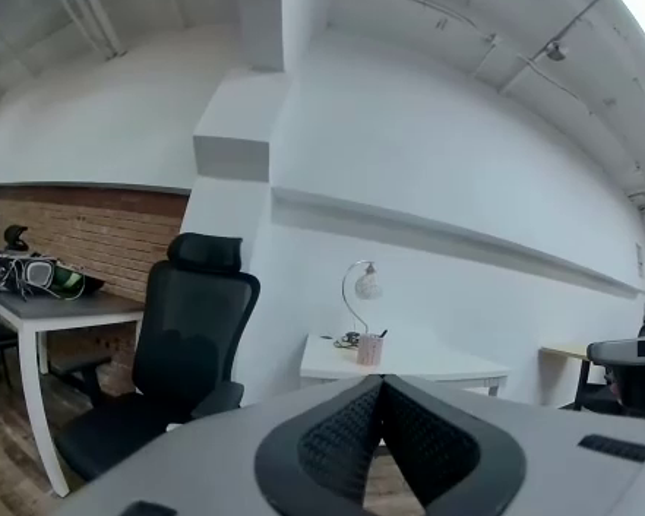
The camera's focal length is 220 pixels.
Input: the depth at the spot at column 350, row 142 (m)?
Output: 1.227 meters.
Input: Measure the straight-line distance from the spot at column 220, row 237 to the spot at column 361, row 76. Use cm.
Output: 145.4 centimeters.
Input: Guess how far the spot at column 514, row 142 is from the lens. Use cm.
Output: 132.5 centimeters.
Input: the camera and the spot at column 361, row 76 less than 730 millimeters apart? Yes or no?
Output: No.
